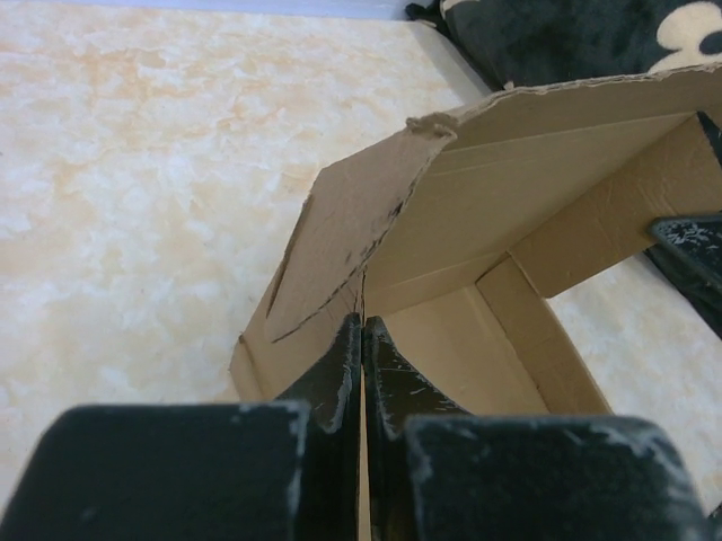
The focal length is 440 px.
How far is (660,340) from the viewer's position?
513 mm

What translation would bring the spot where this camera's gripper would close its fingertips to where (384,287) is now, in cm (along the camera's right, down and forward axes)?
(1.1, -0.7, 16.5)

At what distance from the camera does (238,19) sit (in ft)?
1.698

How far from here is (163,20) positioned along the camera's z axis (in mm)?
473

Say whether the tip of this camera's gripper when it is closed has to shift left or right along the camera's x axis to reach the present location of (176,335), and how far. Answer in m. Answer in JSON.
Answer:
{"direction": "left", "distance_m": 0.143}

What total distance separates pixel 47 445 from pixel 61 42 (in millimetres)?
519

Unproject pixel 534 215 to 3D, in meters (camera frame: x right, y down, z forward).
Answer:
(0.117, -0.039, 0.308)

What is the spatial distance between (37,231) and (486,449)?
0.392 m

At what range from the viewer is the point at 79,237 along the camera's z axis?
335 millimetres

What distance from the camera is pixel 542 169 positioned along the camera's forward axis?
23.1cm

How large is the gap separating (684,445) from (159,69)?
0.660 meters

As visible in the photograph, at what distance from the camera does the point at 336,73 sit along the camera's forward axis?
1.748 ft

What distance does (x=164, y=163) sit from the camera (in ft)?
1.283

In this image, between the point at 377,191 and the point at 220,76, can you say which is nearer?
the point at 377,191

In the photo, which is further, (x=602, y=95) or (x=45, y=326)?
(x=45, y=326)

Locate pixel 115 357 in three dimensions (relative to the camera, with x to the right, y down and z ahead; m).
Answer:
(-0.175, 0.061, 0.305)

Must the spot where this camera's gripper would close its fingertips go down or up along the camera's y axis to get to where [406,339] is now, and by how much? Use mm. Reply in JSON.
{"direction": "down", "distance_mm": 40}

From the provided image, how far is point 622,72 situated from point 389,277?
0.371m

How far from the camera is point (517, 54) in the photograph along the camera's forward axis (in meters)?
0.542

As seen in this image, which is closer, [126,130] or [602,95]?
[602,95]

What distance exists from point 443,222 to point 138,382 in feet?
0.768

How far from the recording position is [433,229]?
0.818ft

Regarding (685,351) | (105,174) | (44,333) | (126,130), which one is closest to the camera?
(44,333)

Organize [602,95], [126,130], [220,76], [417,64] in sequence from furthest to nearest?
[417,64], [220,76], [126,130], [602,95]

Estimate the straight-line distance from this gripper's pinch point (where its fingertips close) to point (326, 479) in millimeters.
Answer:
99

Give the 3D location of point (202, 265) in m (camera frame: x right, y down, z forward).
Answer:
(-0.134, -0.005, 0.360)

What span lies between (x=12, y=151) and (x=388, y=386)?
1.328 ft
